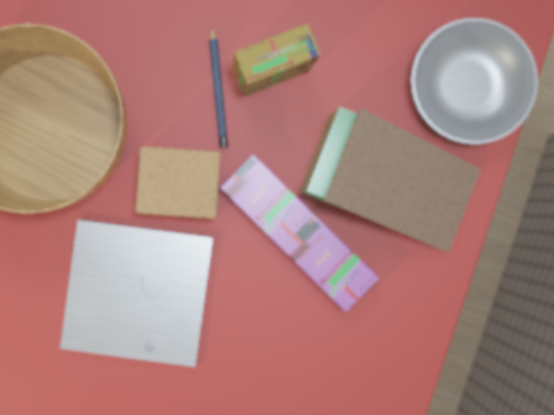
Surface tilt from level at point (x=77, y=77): 0 degrees
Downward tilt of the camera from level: 86 degrees
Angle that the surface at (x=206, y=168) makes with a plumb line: 90 degrees
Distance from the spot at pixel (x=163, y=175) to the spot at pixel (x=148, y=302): 13.9 cm
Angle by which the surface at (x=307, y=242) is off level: 0 degrees
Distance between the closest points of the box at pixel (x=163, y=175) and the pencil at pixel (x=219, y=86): 0.7 cm
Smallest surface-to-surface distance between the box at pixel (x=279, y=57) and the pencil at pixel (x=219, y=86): 1.2 cm
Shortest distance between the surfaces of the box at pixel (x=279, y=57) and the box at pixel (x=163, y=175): 6.5 cm
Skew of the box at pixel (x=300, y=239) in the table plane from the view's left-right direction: 45 degrees
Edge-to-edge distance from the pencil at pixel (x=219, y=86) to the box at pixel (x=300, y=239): 2.3 cm
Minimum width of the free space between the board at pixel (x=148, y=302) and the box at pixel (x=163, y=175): 1.6 cm
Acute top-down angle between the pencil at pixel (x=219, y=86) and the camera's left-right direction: 84 degrees
